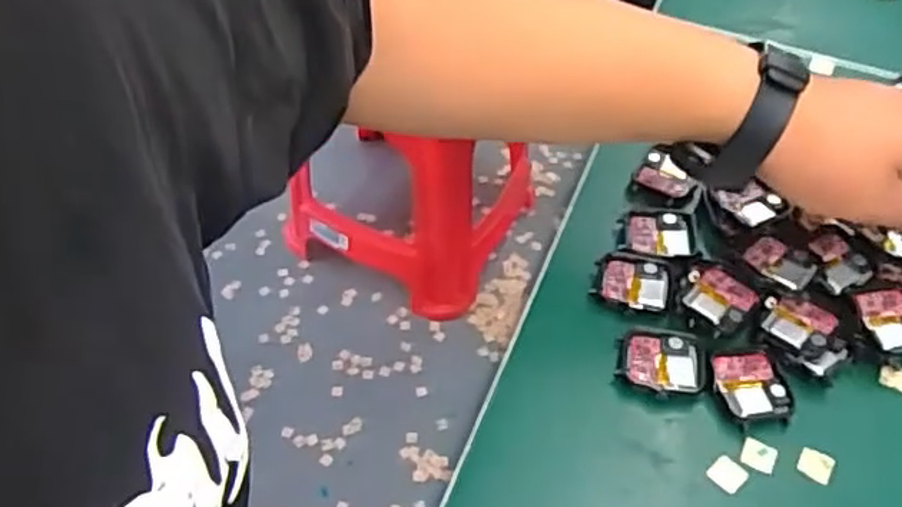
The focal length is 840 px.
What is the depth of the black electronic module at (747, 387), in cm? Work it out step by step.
Edges: (712, 387), (789, 387)
Physical size ≈ 4.0 cm
Apparent size = 789 − 712 = 77 px
Distance from the camera = focal length × physical size / apparent size = 840 × 4.0 / 77 = 43.6 cm
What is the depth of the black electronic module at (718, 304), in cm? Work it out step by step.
Edges: (682, 278), (745, 323)
Physical size ≈ 4.3 cm
Apparent size = √((745 − 682)² + (323 − 278)²) = 77 px
Distance from the camera = focal length × physical size / apparent size = 840 × 4.3 / 77 = 46.9 cm
